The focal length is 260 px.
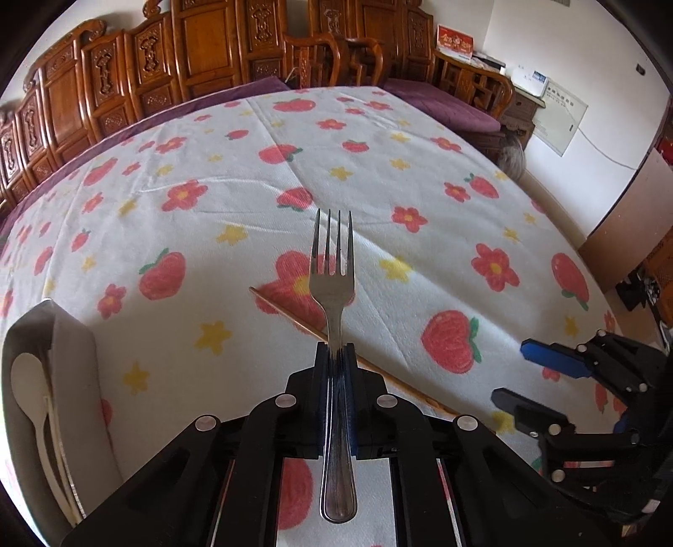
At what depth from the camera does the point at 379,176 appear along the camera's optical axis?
0.269 metres

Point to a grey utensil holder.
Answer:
(80, 379)

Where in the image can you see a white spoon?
[30, 379]

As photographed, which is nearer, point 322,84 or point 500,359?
point 500,359

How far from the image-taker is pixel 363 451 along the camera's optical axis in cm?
6.4

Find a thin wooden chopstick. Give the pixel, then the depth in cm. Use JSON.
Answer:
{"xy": [286, 312], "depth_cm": 17.7}

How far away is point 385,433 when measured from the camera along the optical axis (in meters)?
0.069

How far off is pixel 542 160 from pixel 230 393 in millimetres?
1851

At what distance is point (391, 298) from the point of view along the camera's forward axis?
0.189 metres

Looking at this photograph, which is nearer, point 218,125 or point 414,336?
point 414,336

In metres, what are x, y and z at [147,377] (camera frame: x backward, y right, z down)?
(-0.140, -0.134, 0.065)

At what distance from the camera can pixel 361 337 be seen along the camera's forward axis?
172 mm

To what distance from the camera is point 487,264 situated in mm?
217

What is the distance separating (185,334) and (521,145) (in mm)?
1795

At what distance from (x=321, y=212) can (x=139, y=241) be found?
0.187 meters

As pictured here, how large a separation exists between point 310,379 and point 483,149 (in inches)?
46.06

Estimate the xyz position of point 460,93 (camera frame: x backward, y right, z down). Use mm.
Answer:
(-902, 613, -951)

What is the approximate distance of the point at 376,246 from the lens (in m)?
0.214

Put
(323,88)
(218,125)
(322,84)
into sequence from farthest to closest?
(322,84) > (323,88) > (218,125)

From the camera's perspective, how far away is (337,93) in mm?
438
